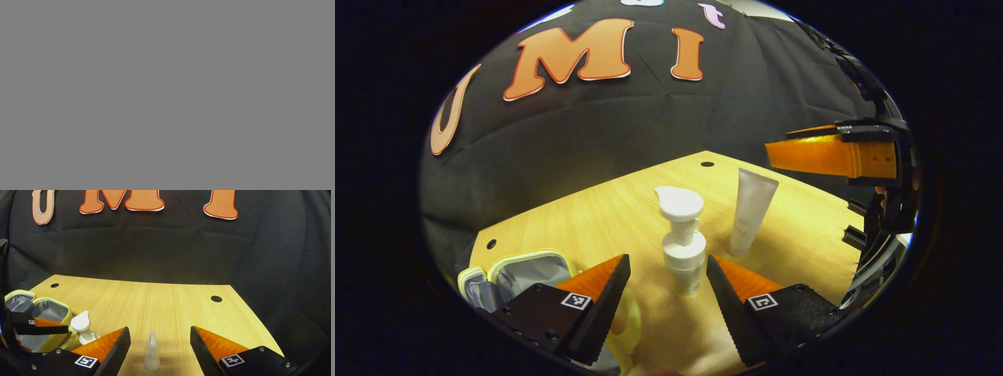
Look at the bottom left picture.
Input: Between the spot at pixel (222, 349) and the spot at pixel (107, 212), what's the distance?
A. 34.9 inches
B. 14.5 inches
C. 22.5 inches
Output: C
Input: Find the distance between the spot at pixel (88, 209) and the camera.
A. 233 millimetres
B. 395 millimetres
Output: B
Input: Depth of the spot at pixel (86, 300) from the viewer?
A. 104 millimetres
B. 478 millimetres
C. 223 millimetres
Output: B
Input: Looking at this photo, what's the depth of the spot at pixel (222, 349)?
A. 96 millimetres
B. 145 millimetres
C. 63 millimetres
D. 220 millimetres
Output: A
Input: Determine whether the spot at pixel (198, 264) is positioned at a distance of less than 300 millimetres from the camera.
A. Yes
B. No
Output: B
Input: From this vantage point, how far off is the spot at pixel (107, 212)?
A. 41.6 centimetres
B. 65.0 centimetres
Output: A
